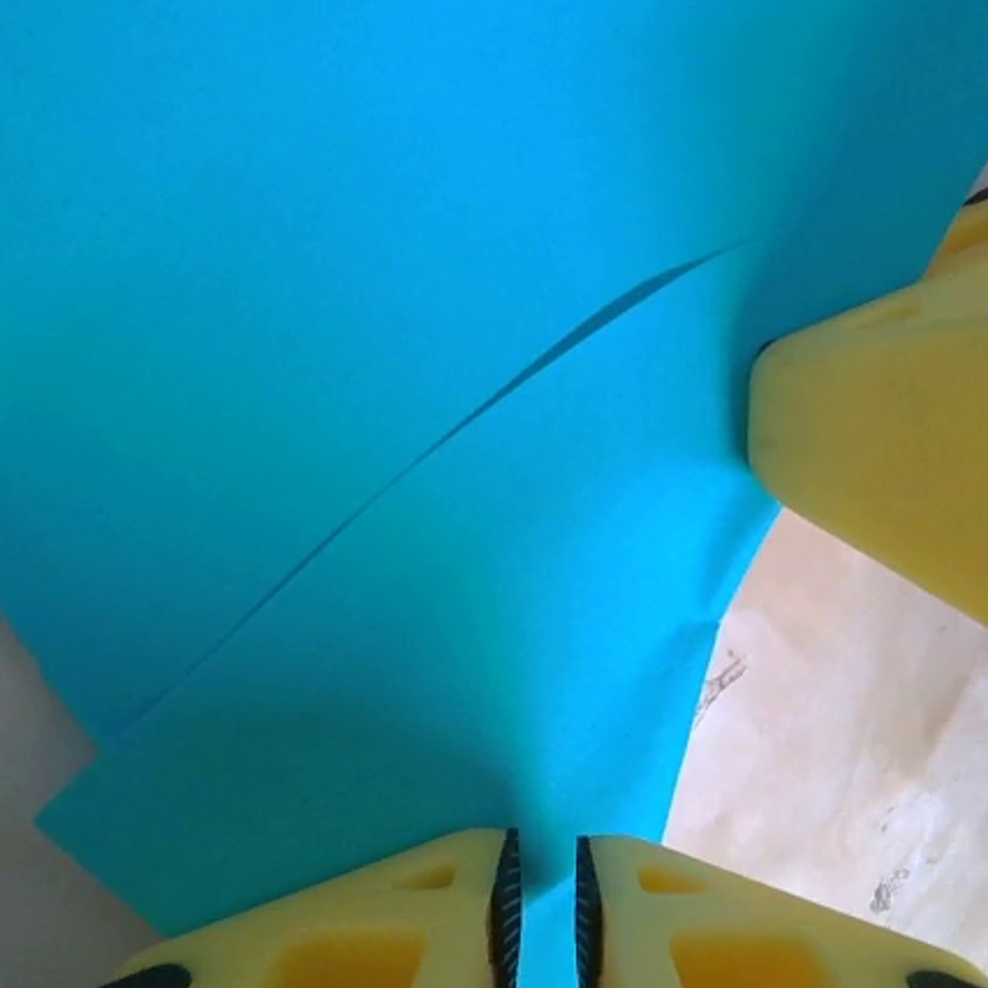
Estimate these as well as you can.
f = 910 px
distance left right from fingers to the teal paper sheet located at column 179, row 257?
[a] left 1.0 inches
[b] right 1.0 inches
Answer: [a]
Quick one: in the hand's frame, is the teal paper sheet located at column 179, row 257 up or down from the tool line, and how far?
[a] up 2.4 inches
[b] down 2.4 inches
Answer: [a]
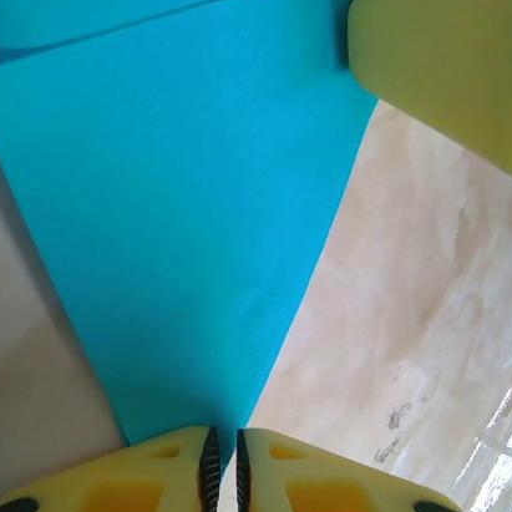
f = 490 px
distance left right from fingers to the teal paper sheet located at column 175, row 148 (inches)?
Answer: left 0.3 inches
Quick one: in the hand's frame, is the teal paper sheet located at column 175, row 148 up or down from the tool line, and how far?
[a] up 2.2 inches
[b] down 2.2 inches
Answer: [a]
